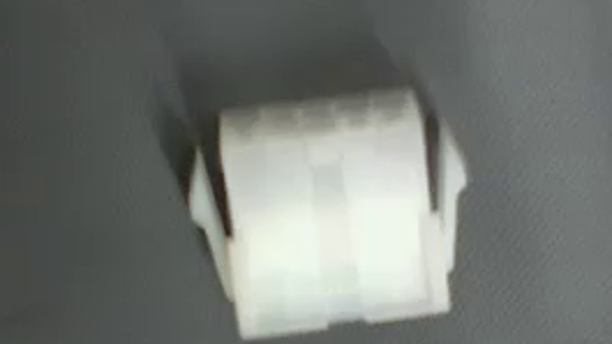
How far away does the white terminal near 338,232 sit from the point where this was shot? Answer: The white terminal near 338,232 sits about 16.2 centimetres away.
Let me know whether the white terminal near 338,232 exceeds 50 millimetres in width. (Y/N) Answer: N
